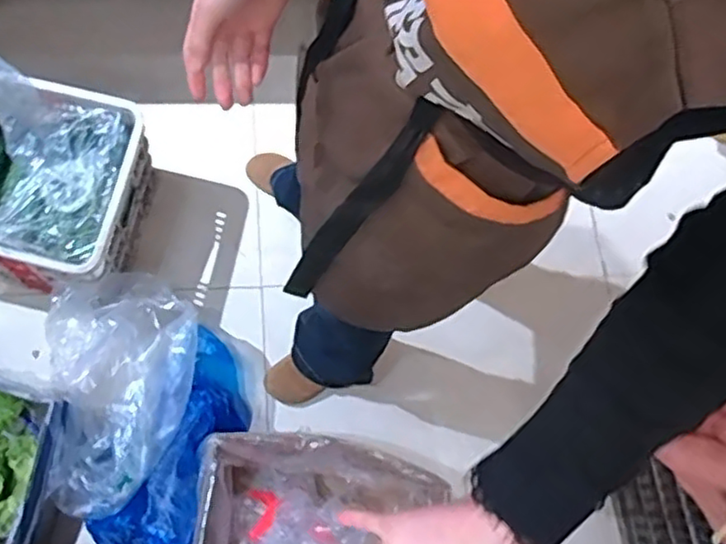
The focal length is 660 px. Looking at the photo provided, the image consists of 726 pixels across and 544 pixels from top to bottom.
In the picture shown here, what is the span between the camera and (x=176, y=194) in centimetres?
150.8

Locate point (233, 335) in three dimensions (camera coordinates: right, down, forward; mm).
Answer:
(-300, 145, 1488)

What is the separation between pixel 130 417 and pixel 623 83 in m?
1.064

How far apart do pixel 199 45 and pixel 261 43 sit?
0.250 ft

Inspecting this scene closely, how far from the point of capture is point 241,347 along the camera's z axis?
148.0 centimetres

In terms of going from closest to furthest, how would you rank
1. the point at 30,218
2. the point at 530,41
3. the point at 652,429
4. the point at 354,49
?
the point at 530,41
the point at 652,429
the point at 354,49
the point at 30,218

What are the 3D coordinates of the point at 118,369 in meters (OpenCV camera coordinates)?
(-0.473, 0.190, 1.220)

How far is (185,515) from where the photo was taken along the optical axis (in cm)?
109.3

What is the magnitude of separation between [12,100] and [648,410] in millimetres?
1232

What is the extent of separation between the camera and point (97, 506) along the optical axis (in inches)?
43.22

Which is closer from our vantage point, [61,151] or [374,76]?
[374,76]

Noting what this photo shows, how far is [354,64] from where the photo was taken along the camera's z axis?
0.524 meters

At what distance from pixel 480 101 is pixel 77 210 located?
107.6 centimetres

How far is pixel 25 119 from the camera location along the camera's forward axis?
1227mm

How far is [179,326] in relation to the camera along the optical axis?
1.263 metres

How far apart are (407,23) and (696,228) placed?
23.4 centimetres

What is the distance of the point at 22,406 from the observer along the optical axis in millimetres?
1219

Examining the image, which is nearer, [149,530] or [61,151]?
[149,530]

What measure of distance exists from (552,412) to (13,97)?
1.179 meters

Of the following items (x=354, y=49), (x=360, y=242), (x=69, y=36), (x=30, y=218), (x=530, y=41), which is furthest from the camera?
(x=69, y=36)

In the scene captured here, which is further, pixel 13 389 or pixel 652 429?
pixel 13 389

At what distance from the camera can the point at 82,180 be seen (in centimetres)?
120.8

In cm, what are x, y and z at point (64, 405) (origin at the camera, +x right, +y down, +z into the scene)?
(-54.3, 24.6, 113.8)
